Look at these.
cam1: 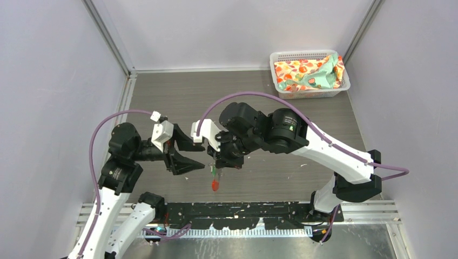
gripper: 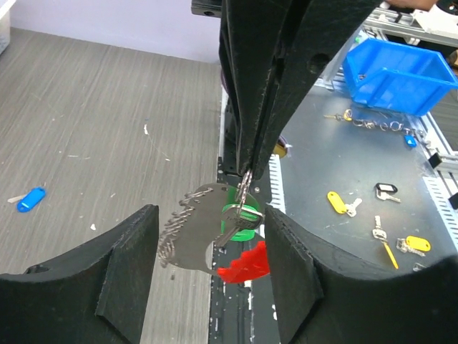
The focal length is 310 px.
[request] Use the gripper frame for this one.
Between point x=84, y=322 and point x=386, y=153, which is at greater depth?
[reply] point x=386, y=153
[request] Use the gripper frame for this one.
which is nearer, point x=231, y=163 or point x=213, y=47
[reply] point x=231, y=163
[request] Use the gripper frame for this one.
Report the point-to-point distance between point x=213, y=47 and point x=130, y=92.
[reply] approximately 26.5 centimeters
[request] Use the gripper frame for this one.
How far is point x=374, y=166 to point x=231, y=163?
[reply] approximately 32.6 centimeters
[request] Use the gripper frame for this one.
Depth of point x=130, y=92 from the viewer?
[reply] approximately 68.6 centimeters
